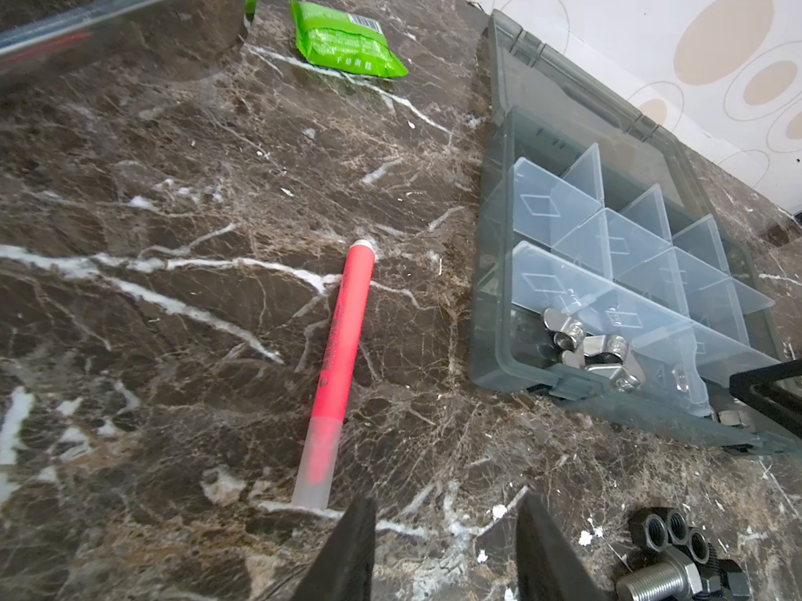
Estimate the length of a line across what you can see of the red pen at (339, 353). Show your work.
True span ≈ 13.0 cm
Opposite edges: (308, 507), (362, 240)
Apparent span = √((362 − 308)² + (507 − 240)²) = 272 px
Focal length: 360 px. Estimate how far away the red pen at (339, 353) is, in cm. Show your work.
Distance = focal length × true span ÷ apparent span = 360 × 13.0 ÷ 272 = 17.2 cm
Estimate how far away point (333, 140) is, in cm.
24.5
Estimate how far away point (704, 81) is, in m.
0.508
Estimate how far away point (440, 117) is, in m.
0.304
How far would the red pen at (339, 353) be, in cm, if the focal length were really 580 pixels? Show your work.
Distance = focal length × true span ÷ apparent span = 580 × 13.0 ÷ 272 = 27.7 cm
